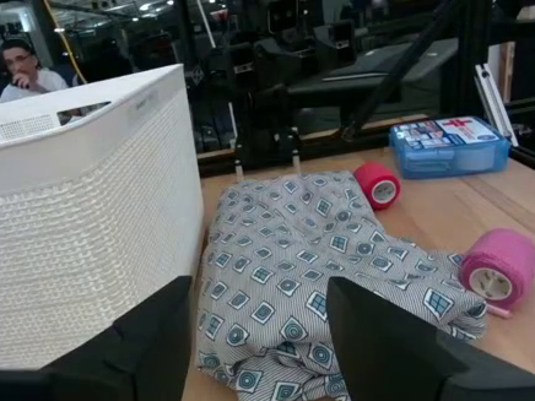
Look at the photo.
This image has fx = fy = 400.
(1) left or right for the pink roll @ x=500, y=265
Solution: Right, no doubt.
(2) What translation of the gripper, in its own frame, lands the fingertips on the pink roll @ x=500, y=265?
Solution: You'd move 20.2 centimetres right, 7.6 centimetres down and 17.6 centimetres forward.
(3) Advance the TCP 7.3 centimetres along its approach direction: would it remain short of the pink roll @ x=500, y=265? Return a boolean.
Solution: True
